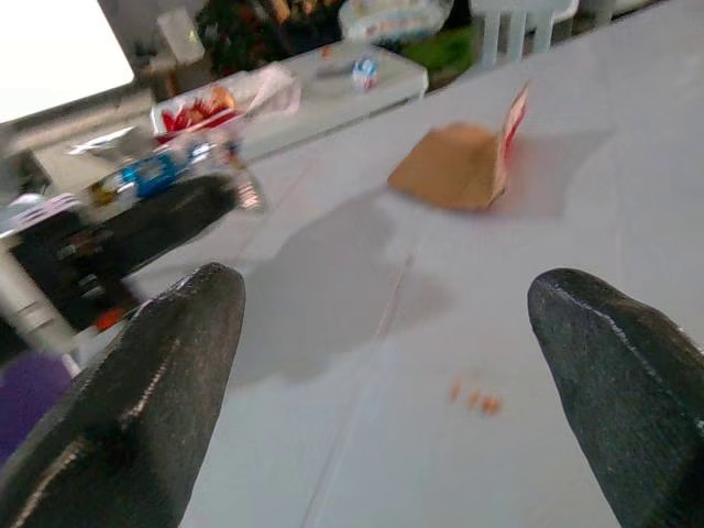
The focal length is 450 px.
[request] Now determine: the spot at pixel (666, 149) or the spot at pixel (212, 208), which is farther from the camera?
1: the spot at pixel (212, 208)
2: the spot at pixel (666, 149)
[reply] 2: the spot at pixel (666, 149)
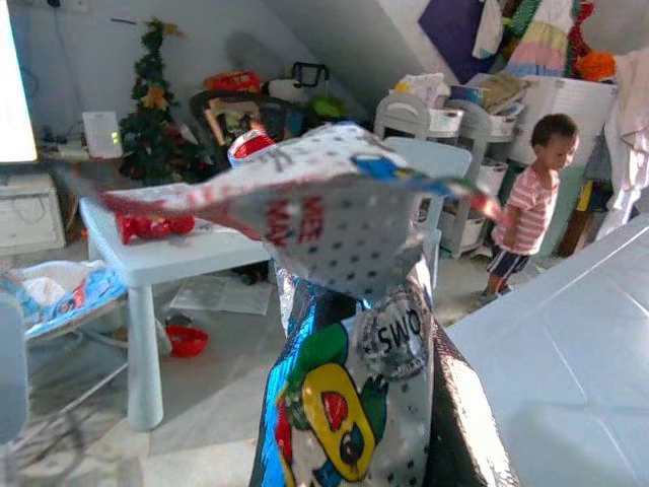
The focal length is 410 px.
[request] Now determine: the spot at pixel (204, 430) or the spot at pixel (516, 418), which is farther from the camera?
1: the spot at pixel (516, 418)
2: the spot at pixel (204, 430)
[reply] 2: the spot at pixel (204, 430)
